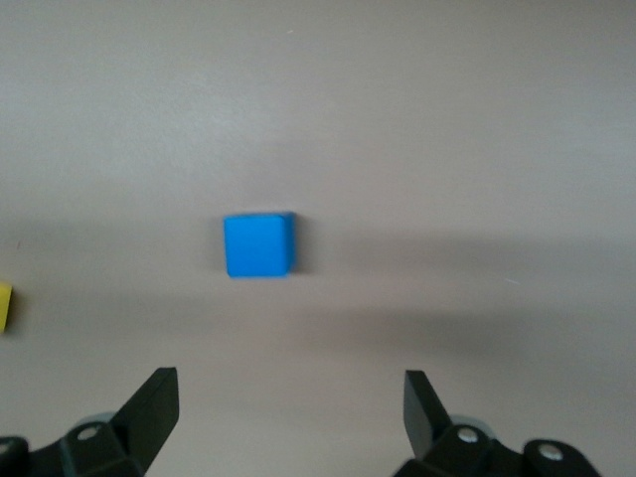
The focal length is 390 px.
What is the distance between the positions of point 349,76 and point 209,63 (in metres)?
0.125

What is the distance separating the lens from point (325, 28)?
12.82 inches

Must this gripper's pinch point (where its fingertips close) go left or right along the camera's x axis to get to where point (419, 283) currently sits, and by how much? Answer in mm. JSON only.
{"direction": "right", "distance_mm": 102}

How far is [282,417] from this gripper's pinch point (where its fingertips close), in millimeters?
255

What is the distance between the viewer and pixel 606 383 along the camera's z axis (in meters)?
0.353

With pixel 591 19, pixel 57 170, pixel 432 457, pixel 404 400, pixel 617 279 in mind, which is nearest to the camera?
pixel 432 457

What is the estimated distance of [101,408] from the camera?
1.323ft

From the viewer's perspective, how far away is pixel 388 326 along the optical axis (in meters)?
0.362

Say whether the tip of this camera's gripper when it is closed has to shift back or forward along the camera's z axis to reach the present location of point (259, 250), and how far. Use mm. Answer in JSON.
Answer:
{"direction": "forward", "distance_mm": 140}

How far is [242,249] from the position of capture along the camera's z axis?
0.305 m

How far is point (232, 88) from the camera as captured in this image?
0.340 m

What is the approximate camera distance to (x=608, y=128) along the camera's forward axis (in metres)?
0.319

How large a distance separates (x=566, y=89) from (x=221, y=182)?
1.009 feet

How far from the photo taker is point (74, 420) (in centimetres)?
40.9

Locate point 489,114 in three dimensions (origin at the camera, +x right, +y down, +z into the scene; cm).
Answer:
(14.4, -10.7, 32.5)

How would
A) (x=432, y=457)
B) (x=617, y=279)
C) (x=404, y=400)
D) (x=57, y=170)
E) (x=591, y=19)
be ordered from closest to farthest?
(x=432, y=457) → (x=404, y=400) → (x=591, y=19) → (x=617, y=279) → (x=57, y=170)

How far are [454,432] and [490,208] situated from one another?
0.270 metres

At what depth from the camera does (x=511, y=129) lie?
32.6cm

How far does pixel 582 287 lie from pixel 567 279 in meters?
0.015

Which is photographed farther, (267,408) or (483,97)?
(267,408)

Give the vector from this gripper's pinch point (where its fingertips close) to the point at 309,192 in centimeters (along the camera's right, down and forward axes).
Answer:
(0.1, -10.3, 18.5)

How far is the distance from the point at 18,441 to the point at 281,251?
0.683 feet

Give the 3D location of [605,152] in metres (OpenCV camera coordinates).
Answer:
(0.241, -0.074, 0.322)

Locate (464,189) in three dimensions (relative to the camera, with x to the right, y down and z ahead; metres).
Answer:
(0.126, -0.045, 0.336)

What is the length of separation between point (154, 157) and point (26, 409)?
12.27 inches

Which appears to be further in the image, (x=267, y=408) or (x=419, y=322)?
(x=267, y=408)

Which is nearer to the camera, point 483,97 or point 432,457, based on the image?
point 432,457
